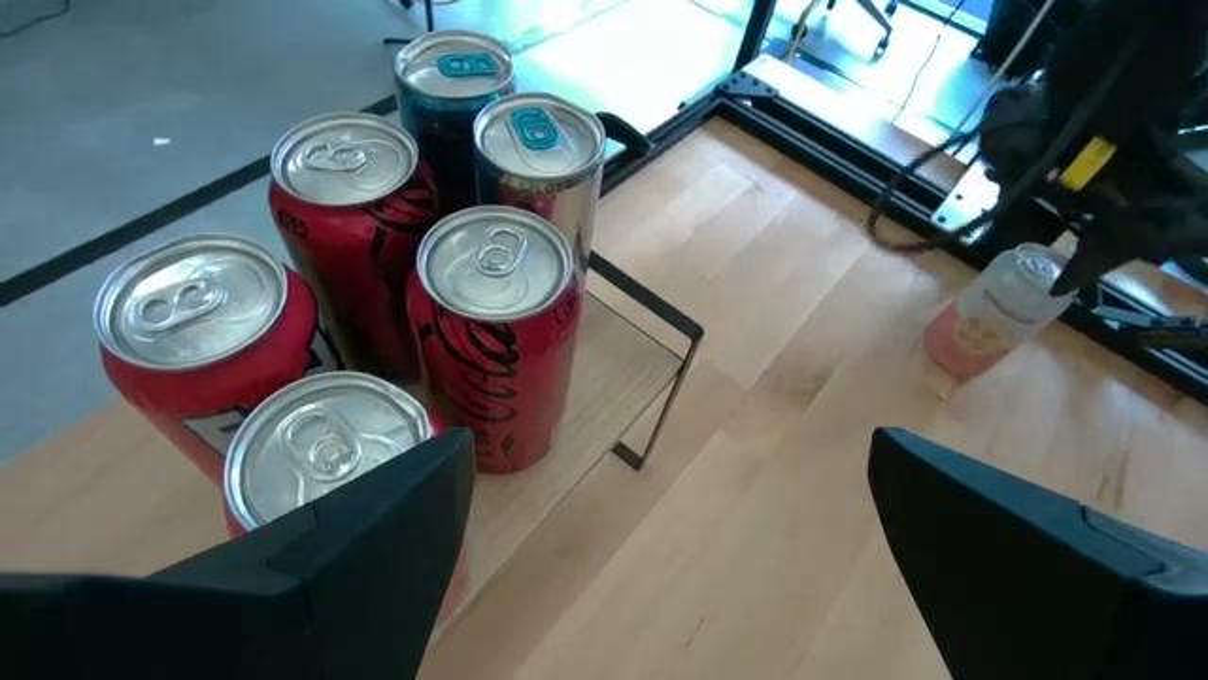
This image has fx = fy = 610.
Check whether the width of the red canned beverage at (493, 291) is under 13 cm.
=> Yep.
Please tell me whether the red can at (342, 422) or the red canned beverage at (493, 291) is farther from the camera.
=> The red canned beverage.
Q: distance between the red canned beverage at (493, 291) and the red can at (342, 422)?
=> Straight line: 6.5 cm.
